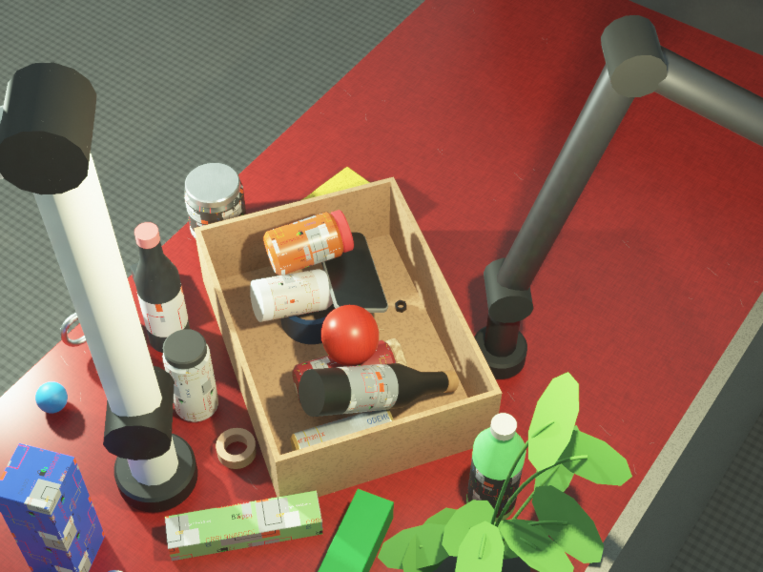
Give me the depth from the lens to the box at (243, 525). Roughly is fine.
148 cm
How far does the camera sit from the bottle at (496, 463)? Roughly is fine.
142 cm
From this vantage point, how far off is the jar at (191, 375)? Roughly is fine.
152 cm
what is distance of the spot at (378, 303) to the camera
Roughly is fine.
164 cm
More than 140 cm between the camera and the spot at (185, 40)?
yes
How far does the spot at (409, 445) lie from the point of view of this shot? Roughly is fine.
153 cm
